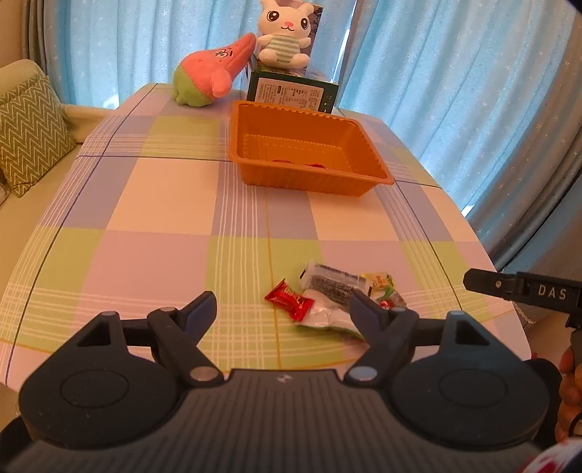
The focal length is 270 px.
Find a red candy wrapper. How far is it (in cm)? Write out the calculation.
Position in the image: (283, 296)
Edges: (273, 288), (307, 312)
Span in pixels = √((307 - 273)² + (312 - 288)²) = 42 px
Physical span ≈ 4.5 cm
Distance = focal length · physical span / span in pixels = 270 · 4.5 / 42 = 28.9 cm
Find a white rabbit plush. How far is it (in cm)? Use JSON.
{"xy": [286, 28], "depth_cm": 47.1}
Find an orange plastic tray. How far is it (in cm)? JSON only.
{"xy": [265, 133], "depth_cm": 53.2}
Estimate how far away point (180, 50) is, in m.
0.748
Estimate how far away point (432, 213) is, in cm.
50.4
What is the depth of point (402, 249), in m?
0.409
